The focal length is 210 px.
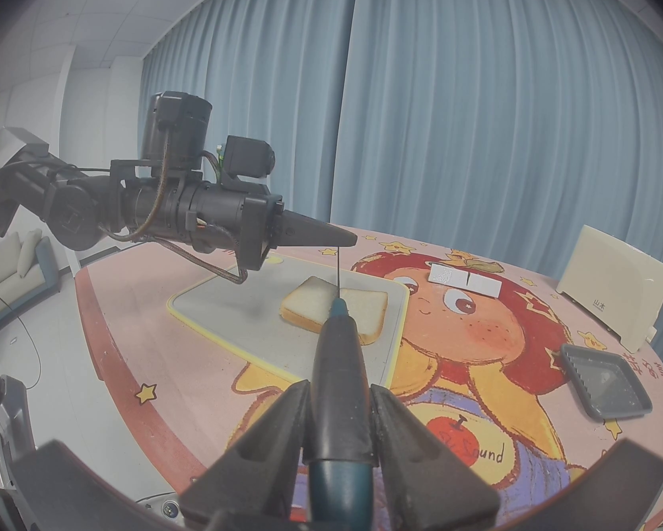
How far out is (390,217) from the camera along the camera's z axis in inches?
40.26

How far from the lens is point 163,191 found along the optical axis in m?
0.129

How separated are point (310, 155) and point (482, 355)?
3.840 feet

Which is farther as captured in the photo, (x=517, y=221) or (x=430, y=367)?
(x=517, y=221)

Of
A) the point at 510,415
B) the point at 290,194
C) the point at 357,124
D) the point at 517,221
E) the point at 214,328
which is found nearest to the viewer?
the point at 510,415

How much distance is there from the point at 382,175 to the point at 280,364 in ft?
3.276

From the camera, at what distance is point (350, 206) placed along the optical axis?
1.079 m

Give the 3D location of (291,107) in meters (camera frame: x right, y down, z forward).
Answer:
(-0.232, -0.900, 1.014)

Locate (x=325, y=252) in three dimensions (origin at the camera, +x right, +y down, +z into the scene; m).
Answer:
(-0.012, -0.024, 0.387)

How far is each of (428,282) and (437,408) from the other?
0.697ft

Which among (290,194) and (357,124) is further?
(290,194)

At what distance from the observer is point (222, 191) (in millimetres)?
149

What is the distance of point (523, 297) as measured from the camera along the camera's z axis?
0.272 m

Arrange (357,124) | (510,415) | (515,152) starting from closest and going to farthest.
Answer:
(510,415) < (515,152) < (357,124)

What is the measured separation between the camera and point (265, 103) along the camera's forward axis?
3.592 feet

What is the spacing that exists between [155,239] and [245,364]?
13.3 centimetres

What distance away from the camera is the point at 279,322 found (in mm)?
193

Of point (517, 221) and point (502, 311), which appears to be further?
point (517, 221)

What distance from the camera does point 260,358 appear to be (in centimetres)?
15.2

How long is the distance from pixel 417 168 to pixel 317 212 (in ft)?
1.866

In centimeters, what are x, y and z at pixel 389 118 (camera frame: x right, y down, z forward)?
(26.2, -69.7, 83.9)

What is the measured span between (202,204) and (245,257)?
5.9cm

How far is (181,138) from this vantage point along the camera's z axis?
0.418 feet
